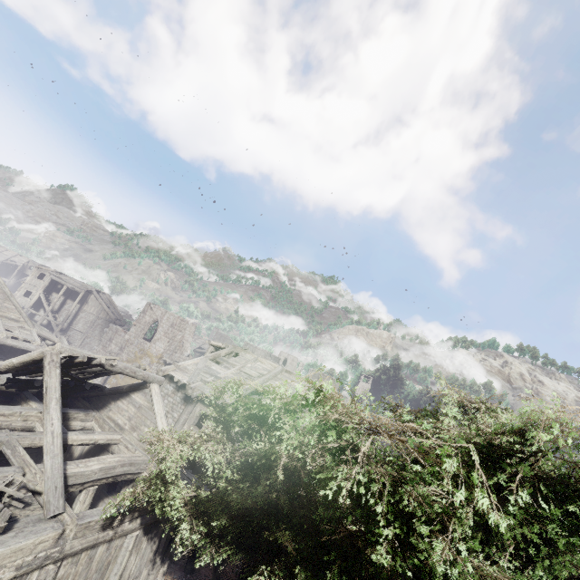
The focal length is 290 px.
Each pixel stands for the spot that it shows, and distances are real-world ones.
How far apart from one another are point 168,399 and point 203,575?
831cm

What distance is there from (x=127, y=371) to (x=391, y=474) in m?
12.5

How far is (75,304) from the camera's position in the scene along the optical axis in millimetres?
40562

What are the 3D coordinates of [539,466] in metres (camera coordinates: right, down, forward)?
(4.67, 3.30, 5.43)

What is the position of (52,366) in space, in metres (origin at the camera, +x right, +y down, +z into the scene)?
(-8.12, 2.61, 9.90)

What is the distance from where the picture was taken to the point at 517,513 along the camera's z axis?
137 inches

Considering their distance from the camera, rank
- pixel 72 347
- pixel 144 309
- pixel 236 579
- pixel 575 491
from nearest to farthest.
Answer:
1. pixel 575 491
2. pixel 72 347
3. pixel 236 579
4. pixel 144 309

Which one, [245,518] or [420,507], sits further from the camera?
[245,518]

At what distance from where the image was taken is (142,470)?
11.8 m

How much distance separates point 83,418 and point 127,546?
6.79 metres

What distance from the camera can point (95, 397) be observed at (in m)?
14.9

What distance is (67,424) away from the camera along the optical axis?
13.0m

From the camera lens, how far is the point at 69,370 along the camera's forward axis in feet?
40.3

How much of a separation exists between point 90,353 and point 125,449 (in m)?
4.77

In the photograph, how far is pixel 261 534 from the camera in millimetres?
7086

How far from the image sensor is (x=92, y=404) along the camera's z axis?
1472cm

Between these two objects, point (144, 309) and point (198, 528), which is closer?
point (198, 528)

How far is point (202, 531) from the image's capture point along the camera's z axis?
7379mm

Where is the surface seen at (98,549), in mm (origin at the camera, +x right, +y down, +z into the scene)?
(-5437, 7365, 8227)

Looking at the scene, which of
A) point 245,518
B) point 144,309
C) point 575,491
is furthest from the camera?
point 144,309

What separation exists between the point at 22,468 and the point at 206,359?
1137cm

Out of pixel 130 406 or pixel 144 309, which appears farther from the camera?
pixel 144 309

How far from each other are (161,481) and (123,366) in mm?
6385
